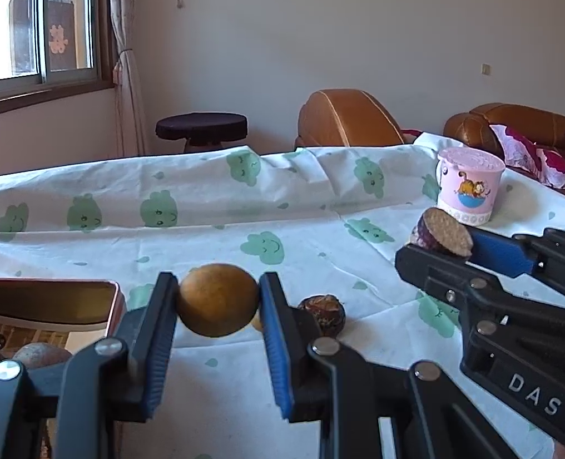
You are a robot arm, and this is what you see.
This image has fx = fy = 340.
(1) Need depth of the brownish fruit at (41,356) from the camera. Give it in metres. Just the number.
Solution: 0.138
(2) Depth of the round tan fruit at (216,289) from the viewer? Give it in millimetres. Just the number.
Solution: 107
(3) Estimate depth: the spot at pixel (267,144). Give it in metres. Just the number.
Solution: 2.533
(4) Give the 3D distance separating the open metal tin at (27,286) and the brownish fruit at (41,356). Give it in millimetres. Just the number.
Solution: 83
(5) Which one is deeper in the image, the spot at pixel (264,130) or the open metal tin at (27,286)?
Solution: spot at pixel (264,130)
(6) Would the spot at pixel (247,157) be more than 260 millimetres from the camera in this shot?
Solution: yes
